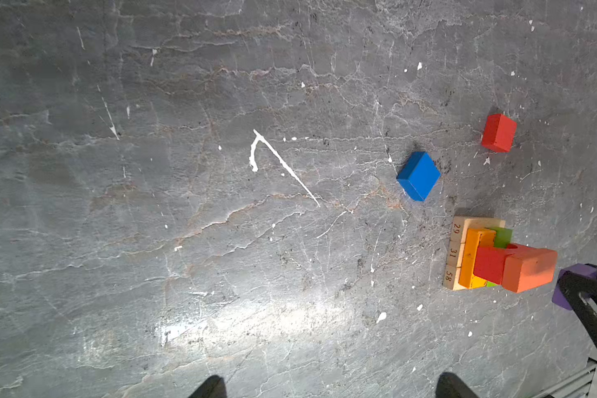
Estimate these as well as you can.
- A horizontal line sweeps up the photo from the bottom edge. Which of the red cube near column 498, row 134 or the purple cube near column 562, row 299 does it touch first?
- The purple cube.
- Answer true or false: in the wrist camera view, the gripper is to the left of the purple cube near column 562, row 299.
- True.
